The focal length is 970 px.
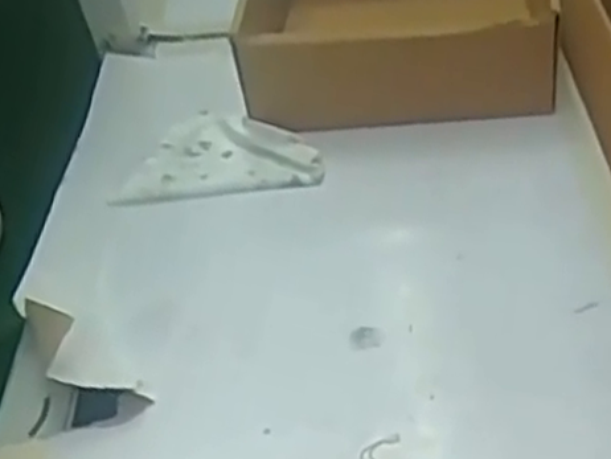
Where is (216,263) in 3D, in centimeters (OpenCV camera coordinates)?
(-4.8, 2.0, 53.7)

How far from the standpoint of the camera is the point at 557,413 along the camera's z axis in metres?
0.43

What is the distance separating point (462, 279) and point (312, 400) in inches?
4.28

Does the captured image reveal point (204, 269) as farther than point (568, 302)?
Yes

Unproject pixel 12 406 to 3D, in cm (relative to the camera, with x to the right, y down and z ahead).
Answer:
(-14.8, 9.0, 49.8)

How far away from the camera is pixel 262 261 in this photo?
53.6 centimetres

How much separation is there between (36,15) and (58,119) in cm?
8.0

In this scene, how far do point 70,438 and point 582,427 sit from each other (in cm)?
23.8

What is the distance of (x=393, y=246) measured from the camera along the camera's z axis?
53.3 centimetres

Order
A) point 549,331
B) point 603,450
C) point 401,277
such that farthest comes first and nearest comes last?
point 401,277, point 549,331, point 603,450

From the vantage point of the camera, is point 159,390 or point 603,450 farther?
point 159,390

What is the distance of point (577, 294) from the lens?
1.575 feet

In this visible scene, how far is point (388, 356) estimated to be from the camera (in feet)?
1.55

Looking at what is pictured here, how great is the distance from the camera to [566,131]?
0.60 metres

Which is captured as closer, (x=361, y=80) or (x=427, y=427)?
(x=427, y=427)

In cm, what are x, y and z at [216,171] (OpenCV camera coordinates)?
(-5.5, -3.5, 62.1)

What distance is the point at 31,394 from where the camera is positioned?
1.617 ft

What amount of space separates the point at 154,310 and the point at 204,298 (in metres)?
0.03

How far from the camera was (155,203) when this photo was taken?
599 millimetres

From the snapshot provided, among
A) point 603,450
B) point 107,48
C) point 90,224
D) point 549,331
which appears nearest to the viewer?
point 603,450

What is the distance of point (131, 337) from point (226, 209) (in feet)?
0.39

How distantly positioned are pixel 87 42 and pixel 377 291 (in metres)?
0.35

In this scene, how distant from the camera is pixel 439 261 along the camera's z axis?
0.53 m
